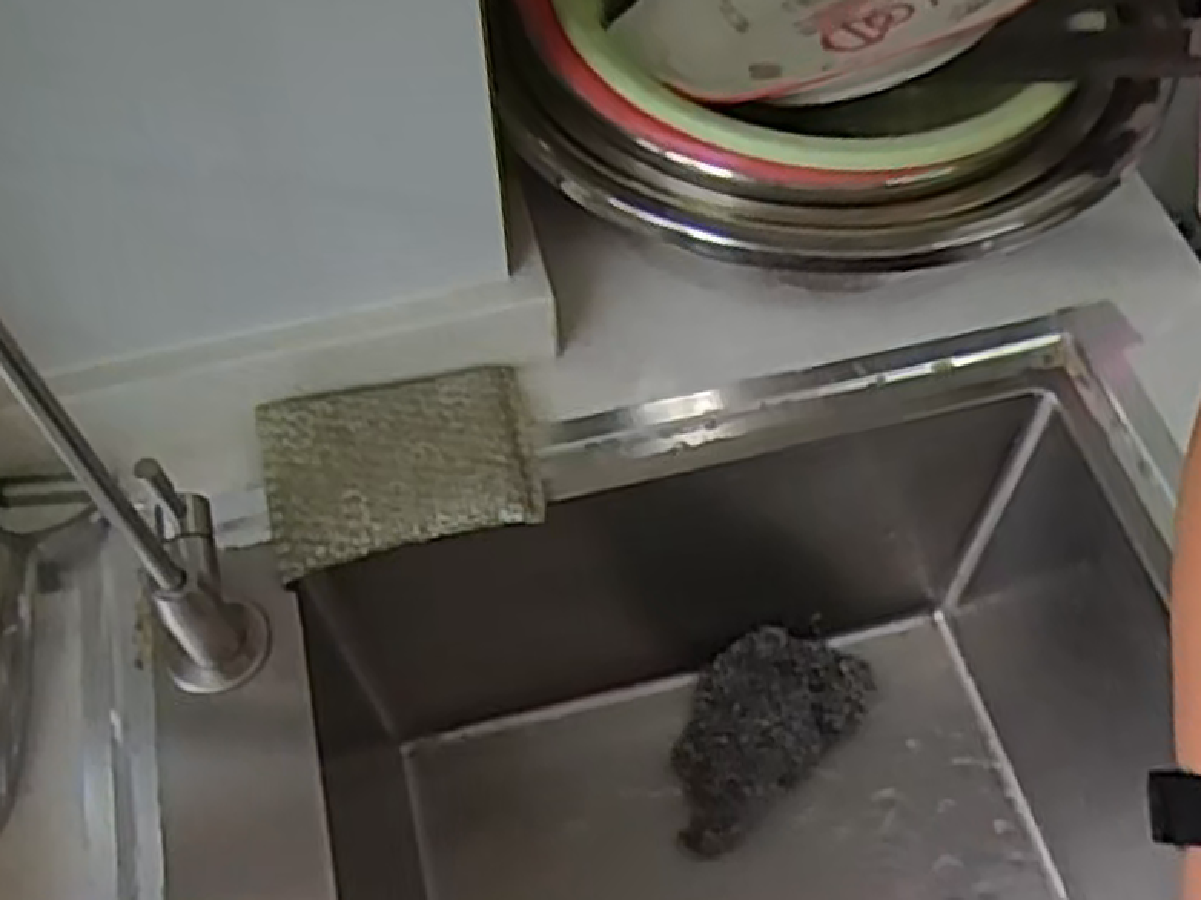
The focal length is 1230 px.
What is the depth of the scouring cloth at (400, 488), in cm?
53.8
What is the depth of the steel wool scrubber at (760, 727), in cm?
68.4
